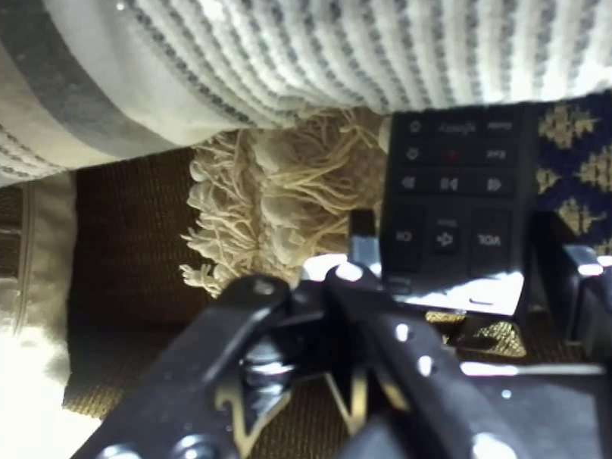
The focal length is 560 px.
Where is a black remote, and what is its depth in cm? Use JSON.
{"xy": [460, 183], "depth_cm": 16.3}
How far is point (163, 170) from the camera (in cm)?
35.5
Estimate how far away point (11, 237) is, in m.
0.25
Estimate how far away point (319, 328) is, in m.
0.12
